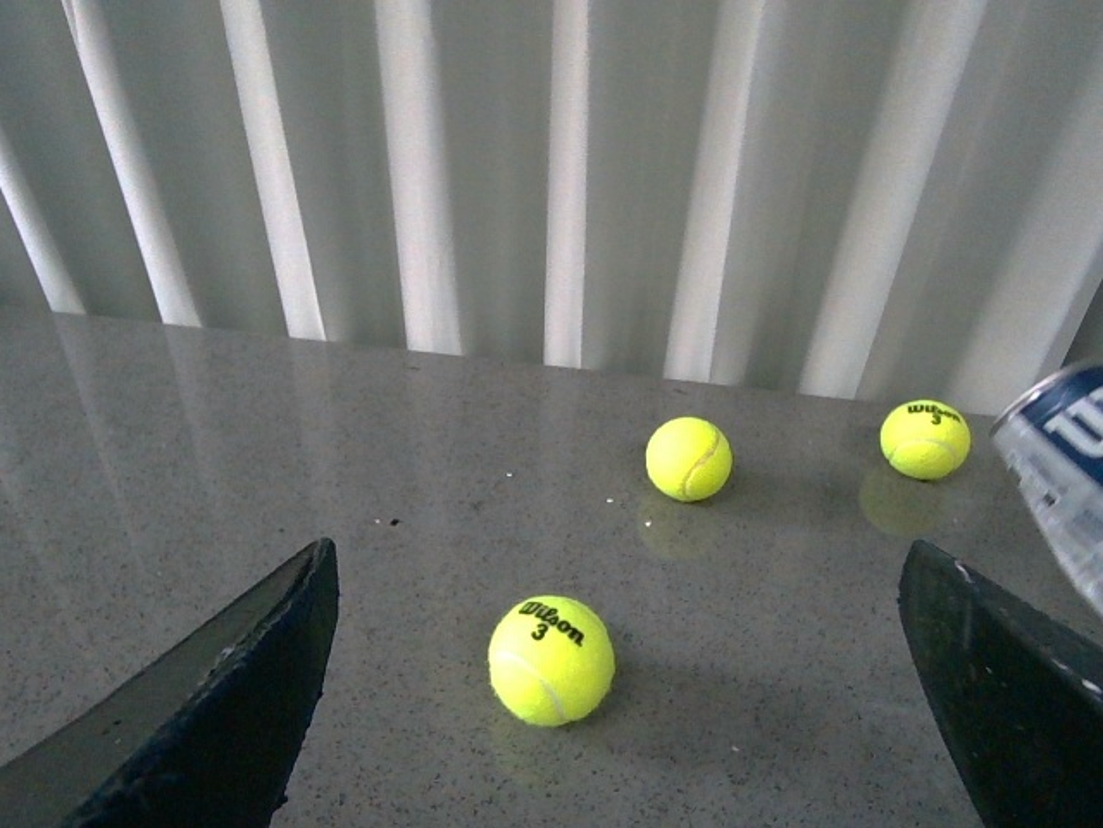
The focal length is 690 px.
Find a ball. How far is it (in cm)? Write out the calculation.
Pixel: (554, 664)
Endpoints: (551, 595), (551, 725)
Apparent size = 725 - 595 = 130 px
Physical size ≈ 6.6 cm
Distance from the camera = focal length * physical size / apparent size = 690 * 6.6 / 130 = 35.0 cm
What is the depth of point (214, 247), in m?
0.775
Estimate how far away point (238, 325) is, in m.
0.827
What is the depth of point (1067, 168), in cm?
56.9
